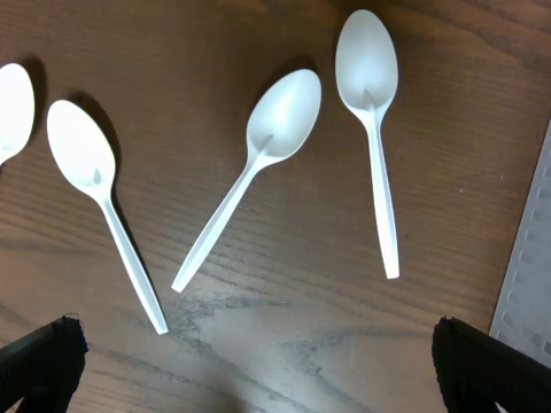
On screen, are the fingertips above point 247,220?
no
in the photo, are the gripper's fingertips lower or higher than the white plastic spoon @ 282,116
lower
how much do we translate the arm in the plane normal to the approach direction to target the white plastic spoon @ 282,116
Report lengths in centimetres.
right by 1.8 cm; up by 2.1 cm
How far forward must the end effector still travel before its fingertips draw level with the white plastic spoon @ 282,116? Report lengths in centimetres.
16.1 cm
